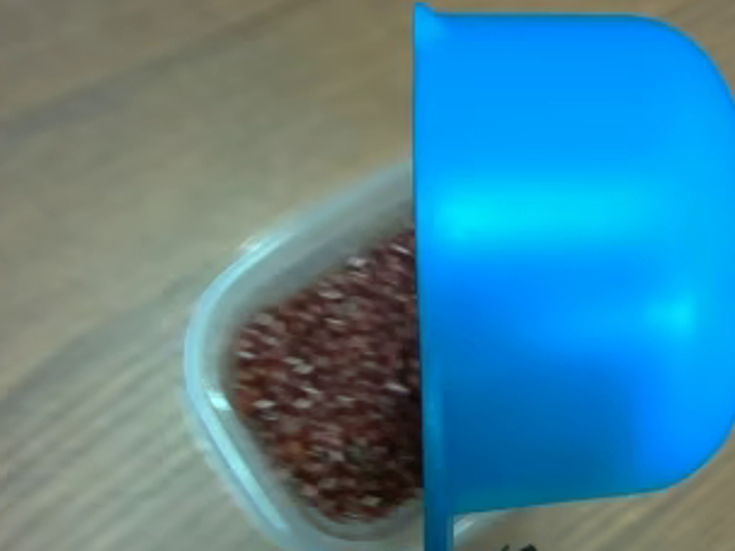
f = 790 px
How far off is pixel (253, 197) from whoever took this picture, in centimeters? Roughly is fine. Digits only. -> 34
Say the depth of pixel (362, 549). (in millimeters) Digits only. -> 247
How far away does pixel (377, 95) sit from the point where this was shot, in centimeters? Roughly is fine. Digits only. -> 36
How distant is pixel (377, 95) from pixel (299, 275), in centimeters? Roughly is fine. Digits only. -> 12
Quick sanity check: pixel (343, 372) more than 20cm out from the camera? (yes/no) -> yes
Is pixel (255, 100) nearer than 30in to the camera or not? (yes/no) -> yes
